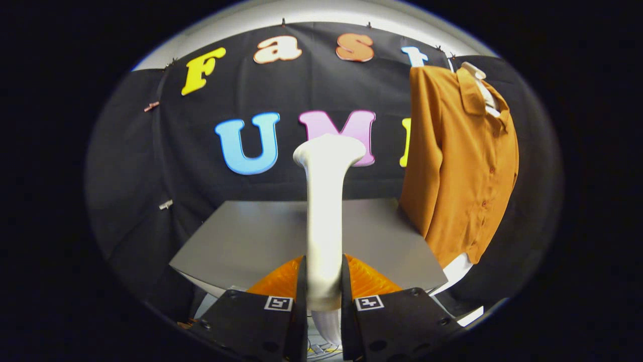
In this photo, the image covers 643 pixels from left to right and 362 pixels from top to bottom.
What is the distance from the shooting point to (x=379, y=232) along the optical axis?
323mm

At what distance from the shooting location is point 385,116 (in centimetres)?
71.9

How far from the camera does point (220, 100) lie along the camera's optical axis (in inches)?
21.33

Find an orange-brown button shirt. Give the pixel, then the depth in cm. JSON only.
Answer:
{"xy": [459, 161], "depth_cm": 23.6}

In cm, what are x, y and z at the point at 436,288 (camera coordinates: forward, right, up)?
(16.3, 17.6, -18.3)

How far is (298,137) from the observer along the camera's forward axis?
27.99 inches

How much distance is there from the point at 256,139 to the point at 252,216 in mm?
451

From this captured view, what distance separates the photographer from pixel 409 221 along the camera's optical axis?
0.342 metres

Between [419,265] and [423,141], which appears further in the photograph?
[423,141]

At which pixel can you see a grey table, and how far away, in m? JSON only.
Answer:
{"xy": [241, 241], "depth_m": 0.311}

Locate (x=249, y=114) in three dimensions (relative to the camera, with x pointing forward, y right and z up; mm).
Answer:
(613, -336, 376)

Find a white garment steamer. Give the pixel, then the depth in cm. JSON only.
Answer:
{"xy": [325, 211], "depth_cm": 13.6}

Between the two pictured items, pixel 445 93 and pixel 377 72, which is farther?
pixel 377 72

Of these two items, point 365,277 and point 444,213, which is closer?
point 365,277

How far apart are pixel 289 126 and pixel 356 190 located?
501 mm

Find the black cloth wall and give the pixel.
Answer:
(150, 166)

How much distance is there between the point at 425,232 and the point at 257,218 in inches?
15.64

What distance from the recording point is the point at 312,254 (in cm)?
12.1

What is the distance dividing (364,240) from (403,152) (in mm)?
708

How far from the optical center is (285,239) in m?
0.323

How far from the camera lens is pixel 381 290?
7.7cm
